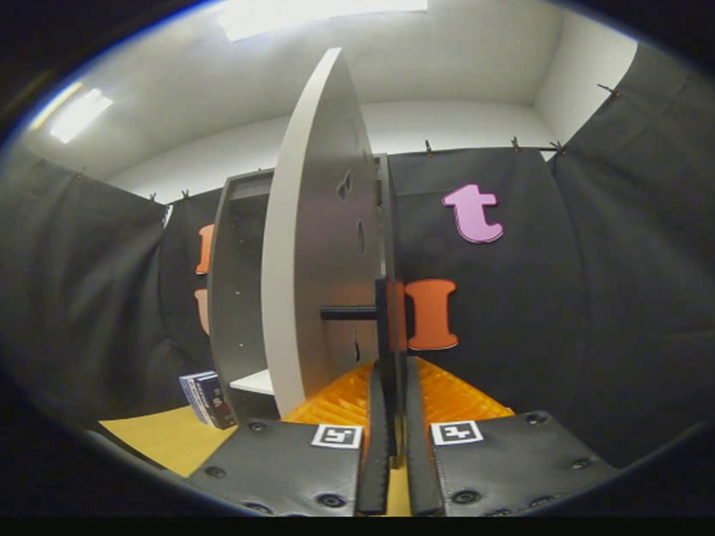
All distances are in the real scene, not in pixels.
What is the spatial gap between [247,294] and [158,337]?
102.2 cm

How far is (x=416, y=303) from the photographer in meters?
1.036

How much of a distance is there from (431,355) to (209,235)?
4.267 ft

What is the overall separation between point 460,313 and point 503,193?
0.593 meters

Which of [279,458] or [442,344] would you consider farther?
[442,344]

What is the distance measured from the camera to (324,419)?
3.35 inches

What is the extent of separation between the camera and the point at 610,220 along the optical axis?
71.0 cm

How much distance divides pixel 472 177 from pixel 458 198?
0.438 feet

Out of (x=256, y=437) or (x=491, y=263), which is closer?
(x=256, y=437)

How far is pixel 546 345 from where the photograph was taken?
0.832 metres

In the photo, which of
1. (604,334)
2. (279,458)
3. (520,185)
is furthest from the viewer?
(520,185)

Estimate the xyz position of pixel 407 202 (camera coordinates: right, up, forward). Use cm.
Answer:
(19.7, 30.6, 109.6)

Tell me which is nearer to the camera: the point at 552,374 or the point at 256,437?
the point at 256,437

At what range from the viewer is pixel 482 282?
96.4 cm

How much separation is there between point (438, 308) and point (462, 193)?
1.768 ft

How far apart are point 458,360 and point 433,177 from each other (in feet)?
2.816

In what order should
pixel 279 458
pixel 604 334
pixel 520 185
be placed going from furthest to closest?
pixel 520 185 > pixel 604 334 > pixel 279 458

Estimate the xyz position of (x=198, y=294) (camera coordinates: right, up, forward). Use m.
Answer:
(-0.816, -0.155, 1.260)

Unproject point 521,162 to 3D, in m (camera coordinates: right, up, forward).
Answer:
(0.707, 0.543, 1.002)

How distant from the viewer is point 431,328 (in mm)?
1009

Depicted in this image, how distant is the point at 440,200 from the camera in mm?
1065

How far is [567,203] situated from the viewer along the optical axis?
0.920 meters

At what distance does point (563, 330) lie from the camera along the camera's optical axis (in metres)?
0.817
